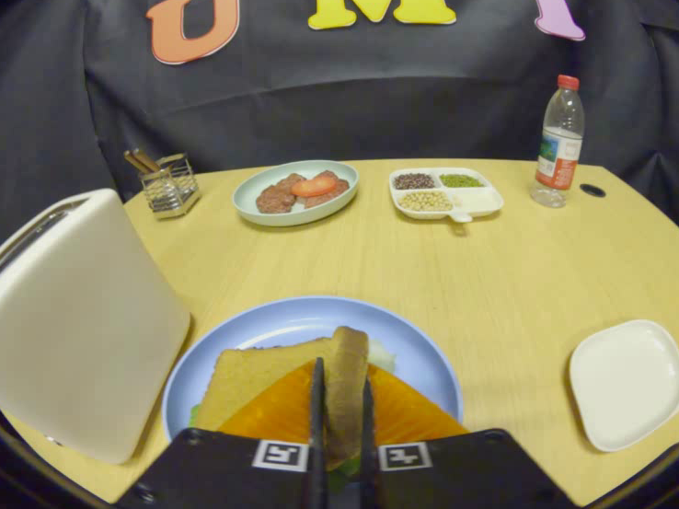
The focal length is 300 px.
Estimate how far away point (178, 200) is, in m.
0.454
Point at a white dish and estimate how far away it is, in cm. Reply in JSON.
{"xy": [310, 167], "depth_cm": 53.2}
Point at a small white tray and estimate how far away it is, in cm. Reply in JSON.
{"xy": [477, 202], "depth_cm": 39.8}
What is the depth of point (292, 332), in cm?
22.8
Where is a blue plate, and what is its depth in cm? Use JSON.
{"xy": [290, 321], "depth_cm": 23.4}
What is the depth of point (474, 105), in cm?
62.5
